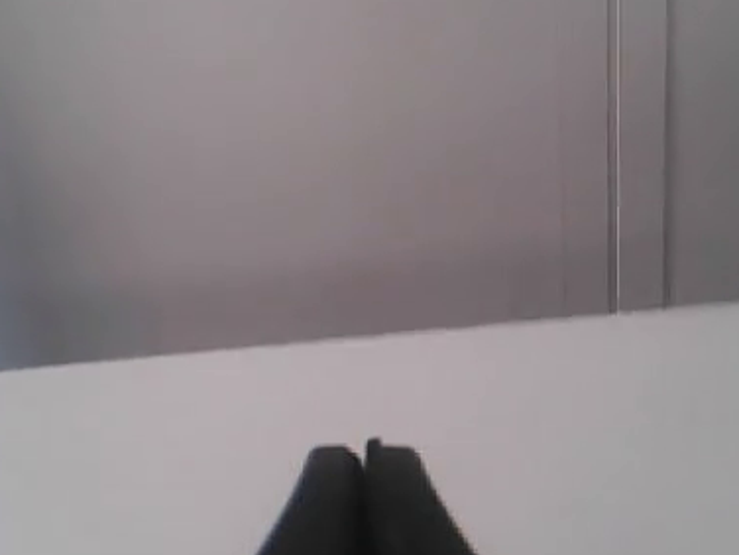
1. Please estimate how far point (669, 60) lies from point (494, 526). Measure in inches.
22.1 in
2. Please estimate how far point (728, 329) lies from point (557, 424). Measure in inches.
8.1 in
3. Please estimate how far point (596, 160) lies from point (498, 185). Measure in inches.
3.8 in
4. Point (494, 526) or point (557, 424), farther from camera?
point (557, 424)
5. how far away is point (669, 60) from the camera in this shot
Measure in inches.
35.9 in
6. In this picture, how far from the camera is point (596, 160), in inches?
37.5 in
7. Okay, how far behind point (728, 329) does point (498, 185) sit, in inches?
8.6 in
